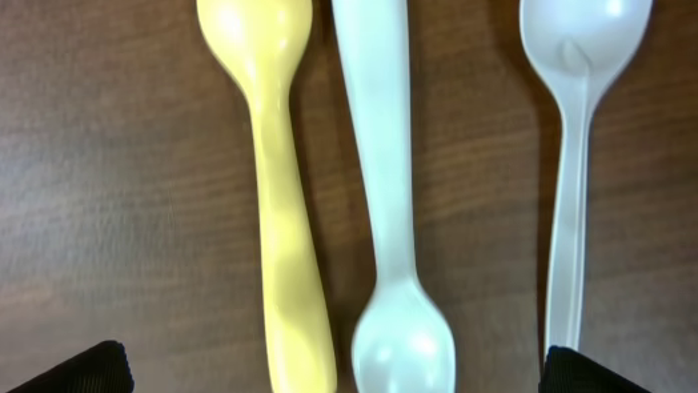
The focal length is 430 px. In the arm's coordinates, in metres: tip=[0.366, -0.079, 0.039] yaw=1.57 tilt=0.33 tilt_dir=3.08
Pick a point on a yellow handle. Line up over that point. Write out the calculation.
Yellow handle: at (301, 356)
Where the gripper would land: (331, 295)
Gap right in the image ≈ -0.009 m
Gap up in the image ≈ -0.018 m
Image right, in the arm's axes = (cos(yaw), sin(yaw)) = (cos(1.57), sin(1.57)) = (0.001, 1.000)
Image up, in the arm's axes = (-sin(yaw), cos(yaw)) = (-1.000, 0.001)
Move = gap right × image right + gap up × image up = -0.009 × (0.001, 1.000) + (-0.018) × (-1.000, 0.001) = (0.018, -0.009) m
Target = tip + move = (0.366, -0.079) + (0.018, -0.009) = (0.384, -0.088) m
Length of the move = √(0.018² + (-0.009)²) = 0.02012 m
Already lined up (within 0.02 m)? 0.02012 ≥ 0.02, so no
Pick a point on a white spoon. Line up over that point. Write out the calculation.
White spoon: at (585, 8)
Where the gripper would land: (331, 295)
Gap right in the image ≈ 0.072 m
Gap up in the image ≈ 0.088 m
Image right, in the arm's axes = (cos(yaw), sin(yaw)) = (cos(1.57), sin(1.57)) = (0.001, 1.000)
Image up, in the arm's axes = (-sin(yaw), cos(yaw)) = (-1.000, 0.001)
Move = gap right × image right + gap up × image up = 0.072 × (0.001, 1.000) + 0.088 × (-1.000, 0.001) = (-0.088, 0.072) m
Target = tip + move = (0.366, -0.079) + (-0.088, 0.072) = (0.278, -0.007) m
Length of the move = √((-0.088)² + 0.072²) = 0.114 m
Already lined up (within 0.02 m)? 0.114 ≥ 0.02, so no
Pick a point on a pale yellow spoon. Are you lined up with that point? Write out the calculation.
Pale yellow spoon: at (253, 0)
Where the gripper would land: (331, 295)
Gap right in the image ≈ -0.022 m
Gap up in the image ≈ 0.090 m
Image right, in the arm's axes = (cos(yaw), sin(yaw)) = (cos(1.57), sin(1.57)) = (0.001, 1.000)
Image up, in the arm's axes = (-sin(yaw), cos(yaw)) = (-1.000, 0.001)
Move = gap right × image right + gap up × image up = -0.022 × (0.001, 1.000) + 0.090 × (-1.000, 0.001) = (-0.090, -0.022) m
Target = tip + move = (0.366, -0.079) + (-0.090, -0.022) = (0.276, -0.101) m
Length of the move = √((-0.090)² + (-0.022)²) = 0.093 m
Lined up (within 0.02 m)? 0.093 ≥ 0.02, so no
